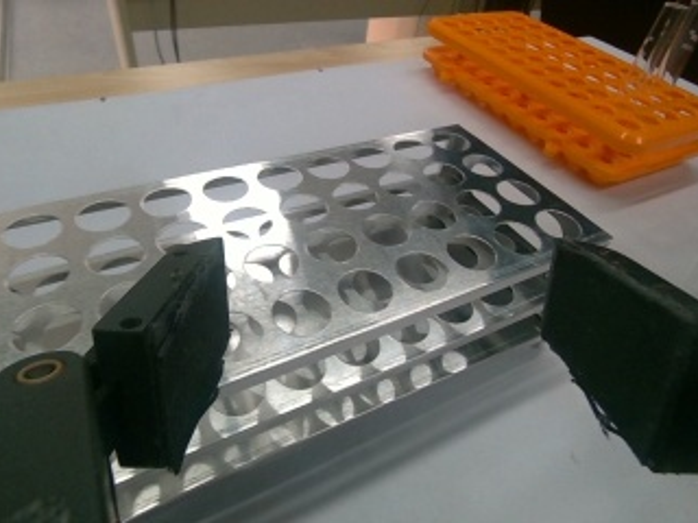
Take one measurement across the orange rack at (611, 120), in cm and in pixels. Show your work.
Real size: about 22.3 cm
Opposite edges: (443, 43), (686, 158)
Apparent size = sqrt((686 - 443)^2 + (158 - 43)^2) = 269 px
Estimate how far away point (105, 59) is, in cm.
202.3
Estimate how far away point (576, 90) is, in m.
0.362
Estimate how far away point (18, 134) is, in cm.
33.6
